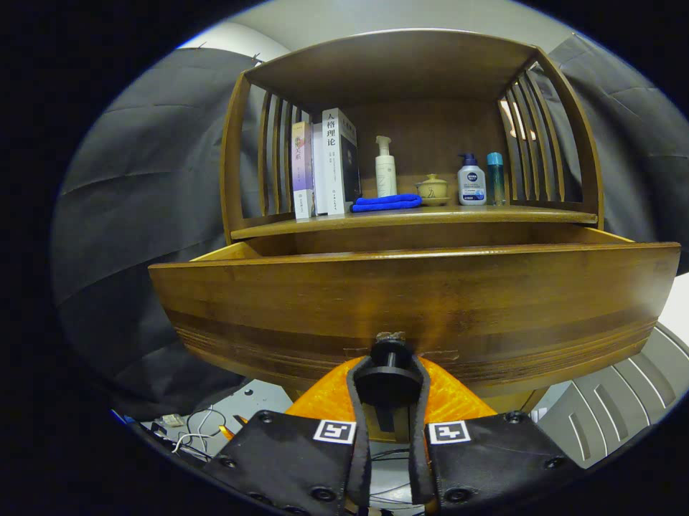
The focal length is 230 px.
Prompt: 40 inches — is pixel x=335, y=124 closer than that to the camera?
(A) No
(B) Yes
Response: B

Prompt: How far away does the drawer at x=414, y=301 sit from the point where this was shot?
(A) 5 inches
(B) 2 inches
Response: A

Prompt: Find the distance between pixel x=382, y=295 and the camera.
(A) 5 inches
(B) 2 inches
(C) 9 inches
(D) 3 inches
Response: A

